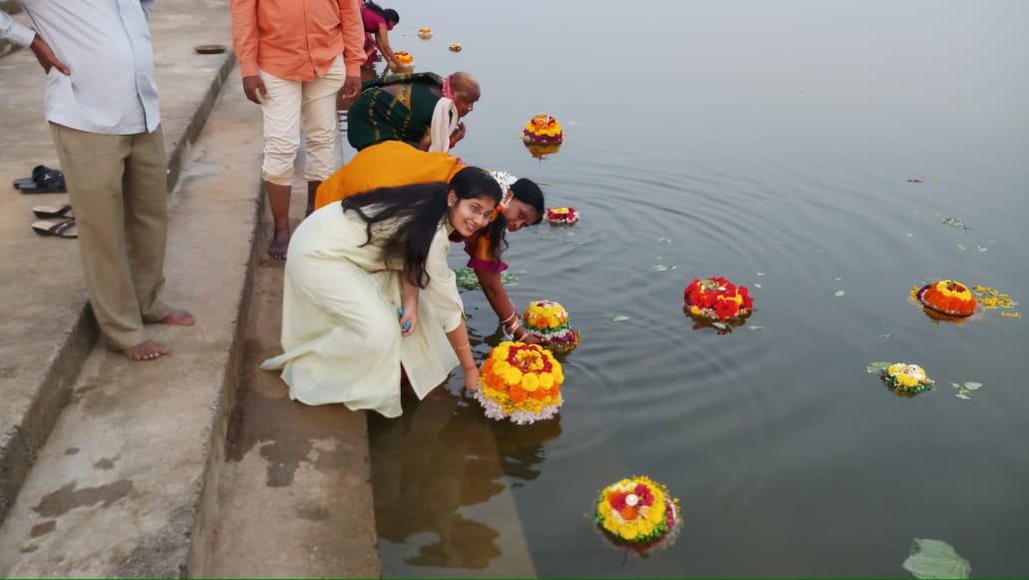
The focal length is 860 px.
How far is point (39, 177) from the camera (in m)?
4.95
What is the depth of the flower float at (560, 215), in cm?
774.2
